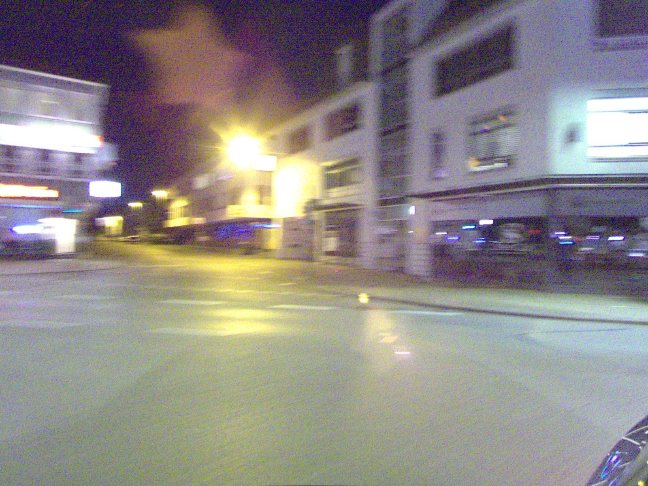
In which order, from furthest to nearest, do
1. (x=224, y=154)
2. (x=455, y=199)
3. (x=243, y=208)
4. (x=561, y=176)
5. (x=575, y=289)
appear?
1. (x=224, y=154)
2. (x=243, y=208)
3. (x=455, y=199)
4. (x=575, y=289)
5. (x=561, y=176)

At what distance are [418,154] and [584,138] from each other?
6.86 m

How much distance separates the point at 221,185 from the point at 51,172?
20022mm

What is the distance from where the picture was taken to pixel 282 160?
102 feet

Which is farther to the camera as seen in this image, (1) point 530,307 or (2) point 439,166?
(2) point 439,166

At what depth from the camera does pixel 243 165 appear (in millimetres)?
39328

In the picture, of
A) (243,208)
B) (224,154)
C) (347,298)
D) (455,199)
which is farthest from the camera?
(224,154)

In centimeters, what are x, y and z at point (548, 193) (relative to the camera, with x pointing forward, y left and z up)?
(1387, -760, 160)

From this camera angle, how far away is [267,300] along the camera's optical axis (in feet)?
35.9

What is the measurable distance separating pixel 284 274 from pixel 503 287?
30.6 feet

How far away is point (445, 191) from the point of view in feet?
54.0

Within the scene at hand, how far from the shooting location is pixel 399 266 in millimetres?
22544

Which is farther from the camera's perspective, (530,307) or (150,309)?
(530,307)

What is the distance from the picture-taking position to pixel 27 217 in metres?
23.7

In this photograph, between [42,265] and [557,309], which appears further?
[42,265]

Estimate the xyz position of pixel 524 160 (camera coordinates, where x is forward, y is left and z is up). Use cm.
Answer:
(1451, -714, 283)

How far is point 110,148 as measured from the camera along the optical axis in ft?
89.9

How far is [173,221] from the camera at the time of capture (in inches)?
2618

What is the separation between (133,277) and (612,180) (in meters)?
17.7

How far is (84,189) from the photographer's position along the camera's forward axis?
2334cm

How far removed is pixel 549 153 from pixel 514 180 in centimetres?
167

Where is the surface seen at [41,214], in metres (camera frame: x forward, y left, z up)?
(24.07, 17.28, 1.66)

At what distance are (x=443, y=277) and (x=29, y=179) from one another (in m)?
22.5
